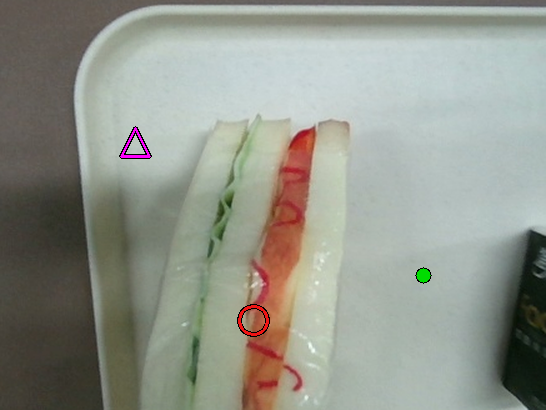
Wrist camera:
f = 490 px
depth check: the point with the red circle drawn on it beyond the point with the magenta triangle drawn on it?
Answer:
No
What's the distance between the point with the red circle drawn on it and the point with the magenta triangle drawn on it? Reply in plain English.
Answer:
Close to 10.2 centimetres.
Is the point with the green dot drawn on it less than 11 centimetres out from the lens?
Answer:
No
